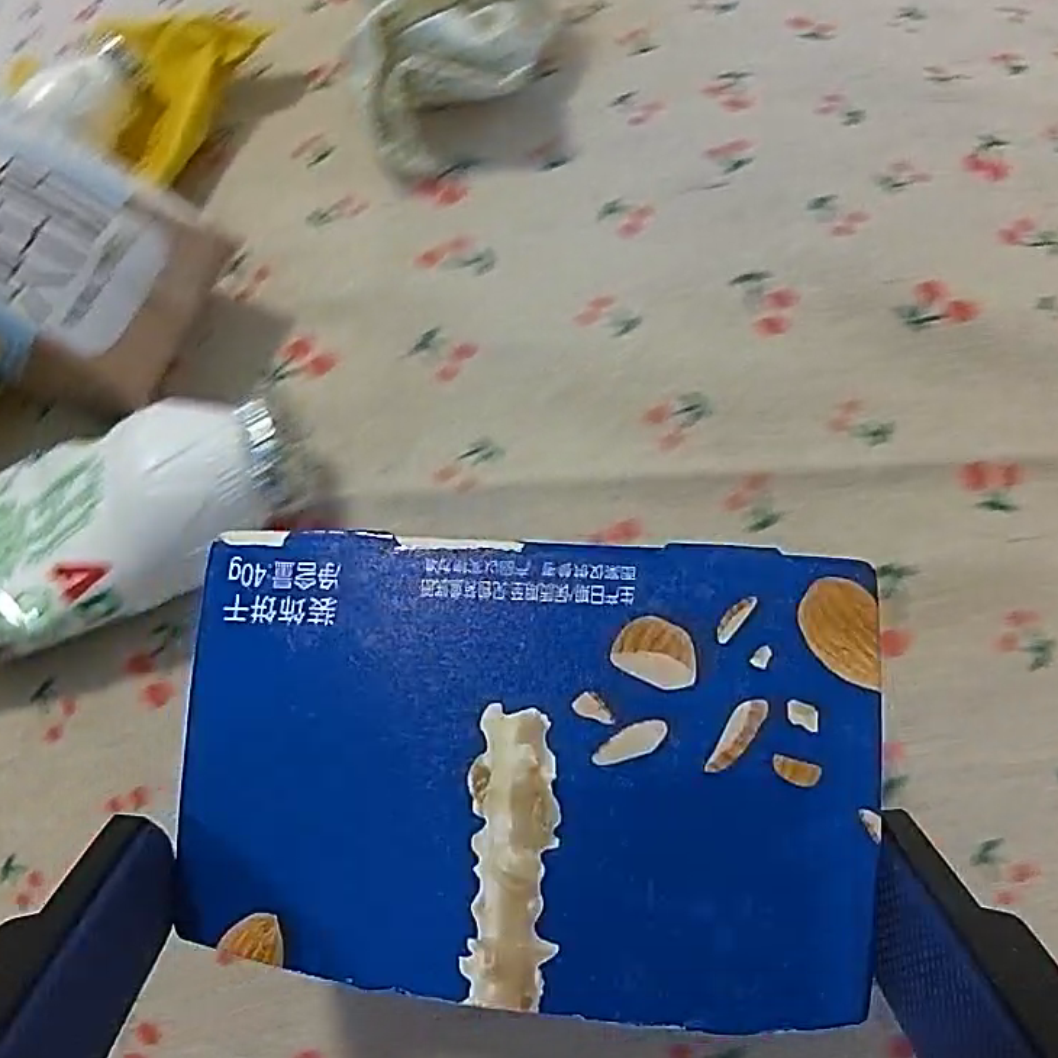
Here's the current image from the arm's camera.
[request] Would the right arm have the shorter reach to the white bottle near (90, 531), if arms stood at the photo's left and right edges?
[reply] No
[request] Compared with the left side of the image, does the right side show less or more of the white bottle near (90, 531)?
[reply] Less
